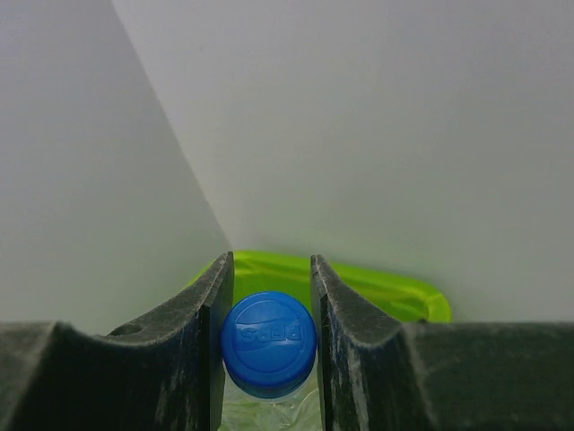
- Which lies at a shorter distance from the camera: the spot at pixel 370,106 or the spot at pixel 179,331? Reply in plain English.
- The spot at pixel 179,331, it seems.
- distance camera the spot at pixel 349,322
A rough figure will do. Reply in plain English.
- The camera is 3 inches from the spot at pixel 349,322.
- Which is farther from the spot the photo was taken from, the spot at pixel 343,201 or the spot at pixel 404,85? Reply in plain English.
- The spot at pixel 343,201 is further away.
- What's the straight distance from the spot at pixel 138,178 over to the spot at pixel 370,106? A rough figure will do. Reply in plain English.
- roughly 12 inches
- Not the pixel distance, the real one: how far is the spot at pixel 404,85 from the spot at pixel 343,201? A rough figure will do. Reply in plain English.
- Close to 5 inches.
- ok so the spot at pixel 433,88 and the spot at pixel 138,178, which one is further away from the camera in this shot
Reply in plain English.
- The spot at pixel 138,178, I'd say.
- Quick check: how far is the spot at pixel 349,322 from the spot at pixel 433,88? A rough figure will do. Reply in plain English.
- Approximately 8 inches.
